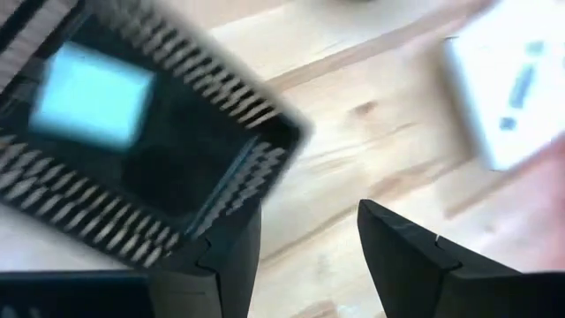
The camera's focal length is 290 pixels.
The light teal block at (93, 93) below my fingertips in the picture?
No.
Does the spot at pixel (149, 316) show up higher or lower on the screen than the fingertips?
Lower.
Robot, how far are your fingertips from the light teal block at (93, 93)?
Approximately 146 millimeters.
